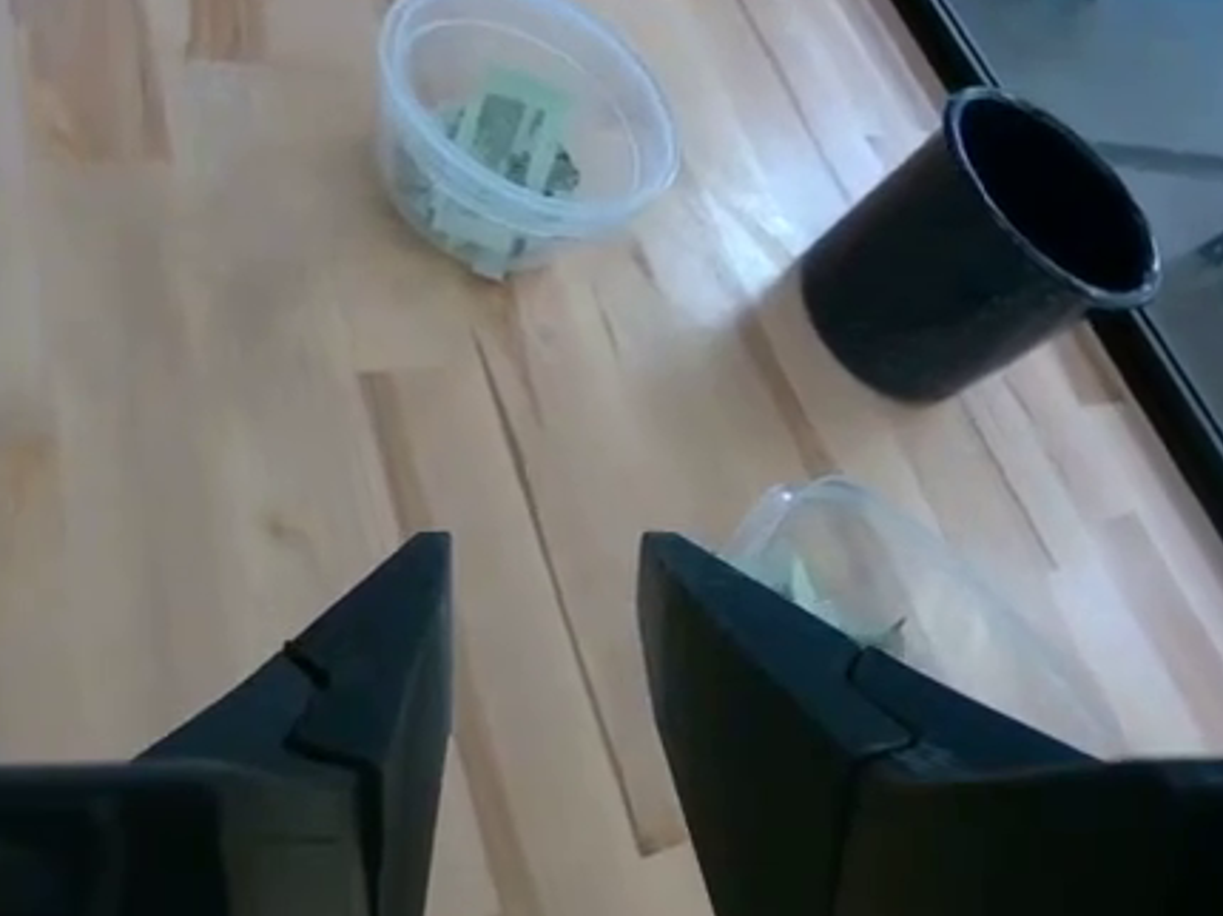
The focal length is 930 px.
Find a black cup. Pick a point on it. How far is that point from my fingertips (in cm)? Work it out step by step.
Where the fingertips would meet: pixel (568, 584), depth ≈ 10.9 cm
Black cup: pixel (991, 243), depth ≈ 31.5 cm
Ahead = object depth − fingertip depth = 31.5 − 10.9 = 20.6 cm
Right of the fingertips ≈ 16.5 cm
Down from the fingertips ≈ -8.1 cm
Straight-line distance = √(ahead² + right² + down²) = √(20.6² + 16.5² + (-8.1)²) = 27.6 cm
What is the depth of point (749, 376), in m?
0.35
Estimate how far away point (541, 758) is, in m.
0.25
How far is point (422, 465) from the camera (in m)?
0.28
